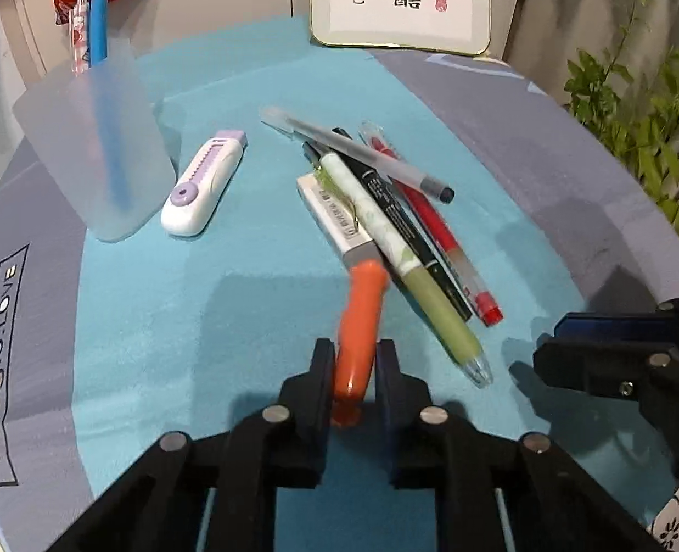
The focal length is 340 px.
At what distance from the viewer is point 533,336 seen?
5.11 inches

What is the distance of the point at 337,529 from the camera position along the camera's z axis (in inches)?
3.69

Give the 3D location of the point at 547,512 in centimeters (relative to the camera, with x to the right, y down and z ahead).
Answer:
(3.9, 4.6, 4.4)

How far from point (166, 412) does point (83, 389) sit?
5.0 cm

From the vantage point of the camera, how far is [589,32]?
0.43 m

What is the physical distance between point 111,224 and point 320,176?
0.391 ft

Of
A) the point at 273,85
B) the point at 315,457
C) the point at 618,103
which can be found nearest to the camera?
the point at 315,457

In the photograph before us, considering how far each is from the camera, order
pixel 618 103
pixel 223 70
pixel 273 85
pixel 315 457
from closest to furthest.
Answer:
1. pixel 315 457
2. pixel 273 85
3. pixel 223 70
4. pixel 618 103

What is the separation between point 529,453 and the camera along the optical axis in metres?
0.06

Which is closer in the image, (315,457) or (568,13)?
(315,457)

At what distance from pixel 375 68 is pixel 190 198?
0.21 meters

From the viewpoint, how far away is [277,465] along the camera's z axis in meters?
0.07

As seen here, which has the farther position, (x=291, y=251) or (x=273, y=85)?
(x=273, y=85)

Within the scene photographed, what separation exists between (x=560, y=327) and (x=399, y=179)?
0.333 ft

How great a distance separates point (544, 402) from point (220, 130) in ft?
0.75

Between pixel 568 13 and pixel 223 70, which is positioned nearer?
pixel 223 70

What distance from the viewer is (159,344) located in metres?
0.13

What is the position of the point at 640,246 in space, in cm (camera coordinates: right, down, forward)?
(19.7, -1.7, 15.5)

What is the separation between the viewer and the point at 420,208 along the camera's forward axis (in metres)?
0.16

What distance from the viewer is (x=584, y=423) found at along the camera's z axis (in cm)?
10.6

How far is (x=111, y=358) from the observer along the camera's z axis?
0.13m

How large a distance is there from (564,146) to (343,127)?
17.3 cm

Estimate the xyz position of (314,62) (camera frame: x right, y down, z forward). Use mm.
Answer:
(-25, -195, 265)
